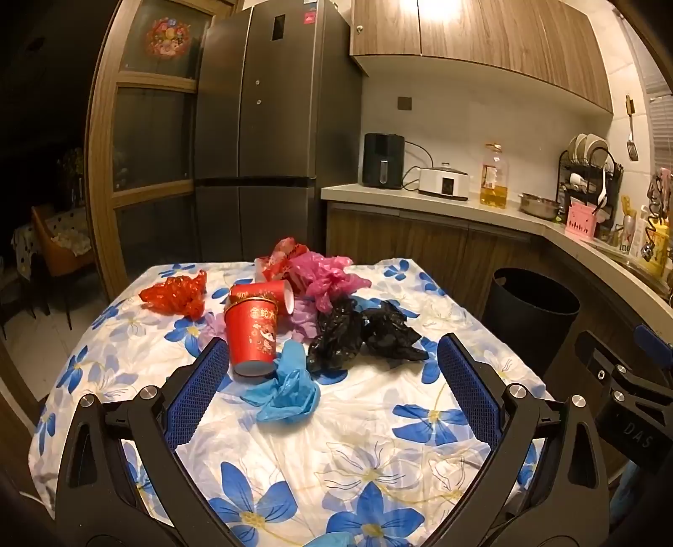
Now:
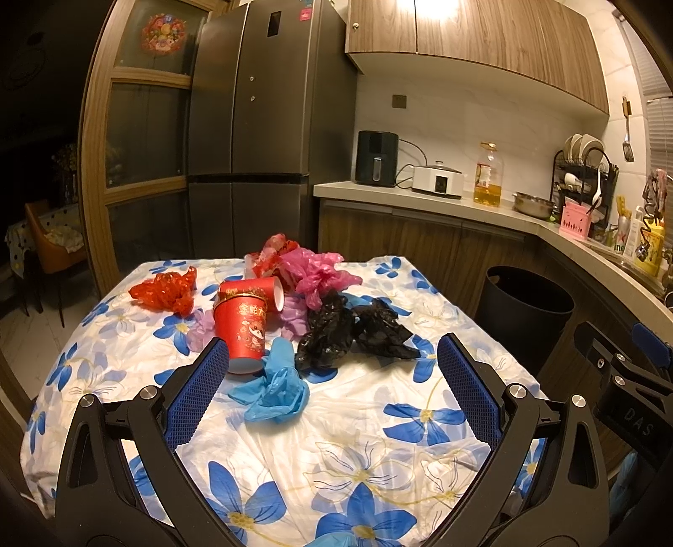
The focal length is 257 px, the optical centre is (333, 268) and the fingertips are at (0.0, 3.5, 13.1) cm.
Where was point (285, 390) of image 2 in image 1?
[297, 391]
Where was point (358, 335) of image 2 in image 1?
[368, 337]
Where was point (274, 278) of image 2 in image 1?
[284, 281]
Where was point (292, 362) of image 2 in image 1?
[304, 364]
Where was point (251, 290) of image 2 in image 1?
[261, 293]
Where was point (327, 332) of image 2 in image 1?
[337, 335]
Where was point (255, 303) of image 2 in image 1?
[266, 306]
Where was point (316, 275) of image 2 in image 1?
[326, 278]
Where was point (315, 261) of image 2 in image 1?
[325, 265]
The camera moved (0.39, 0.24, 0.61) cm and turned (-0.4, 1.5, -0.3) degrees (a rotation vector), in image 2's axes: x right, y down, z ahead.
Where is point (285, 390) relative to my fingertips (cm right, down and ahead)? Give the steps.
Match in image 1: (297, 391)
Lens distortion: small
With the camera's turn undone = (297, 391) rotated by (0.4, -1.5, 0.3) degrees = (290, 389)
Disparity in x = 290 - 285 = 5 px, too small to triangulate
Estimated depth: about 23.1 cm
Right of the camera: about -4.8 cm
Down from the camera: about 12.1 cm
From the fingertips = (right, down, depth) - fingertips = (-4.8, 12.1, 23.1) - (0.0, 3.5, 13.1) = (-4.8, 8.6, 10.0) cm
Between the fingers? no
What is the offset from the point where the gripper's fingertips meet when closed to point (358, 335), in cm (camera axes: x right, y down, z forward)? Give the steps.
Match in image 1: (368, 337)
Lens distortion: small
With the camera's turn undone = (368, 337) rotated by (0.4, -1.5, 0.3) degrees = (361, 335)
Disparity in x = 361 - 358 = 3 px, too small to triangulate
Estimated depth: about 32.2 cm
Right of the camera: about 3.2 cm
Down from the camera: about 8.6 cm
From the fingertips = (right, down, depth) - fingertips = (3.2, 8.6, 32.2) - (0.0, 3.5, 13.1) = (3.2, 5.1, 19.1) cm
Between the fingers? no
